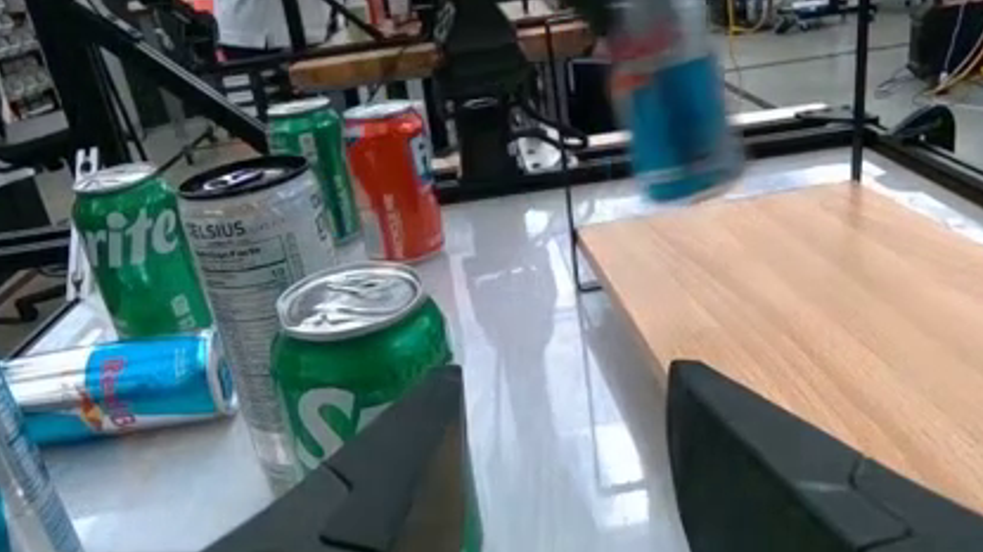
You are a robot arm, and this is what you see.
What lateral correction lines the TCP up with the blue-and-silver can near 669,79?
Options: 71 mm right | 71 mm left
71 mm right
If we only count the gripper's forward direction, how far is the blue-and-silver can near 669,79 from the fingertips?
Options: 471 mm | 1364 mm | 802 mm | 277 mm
277 mm
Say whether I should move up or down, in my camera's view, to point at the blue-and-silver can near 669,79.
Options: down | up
up
